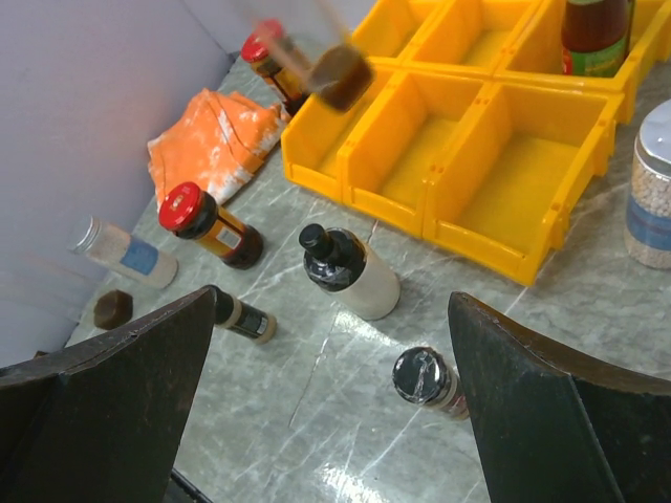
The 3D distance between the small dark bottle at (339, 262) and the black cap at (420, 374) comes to five inches.
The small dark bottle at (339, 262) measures two inches across.
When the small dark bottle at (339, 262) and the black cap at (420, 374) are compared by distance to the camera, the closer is the black cap.
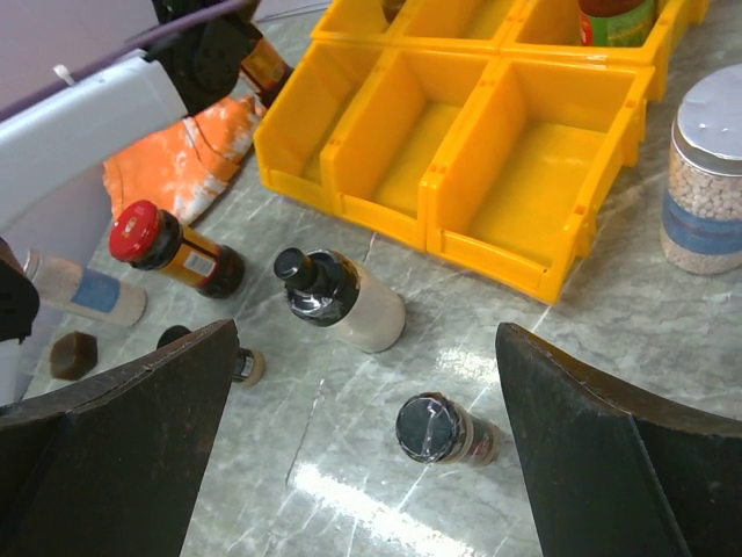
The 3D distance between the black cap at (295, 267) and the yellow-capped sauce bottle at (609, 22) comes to twelve inches.
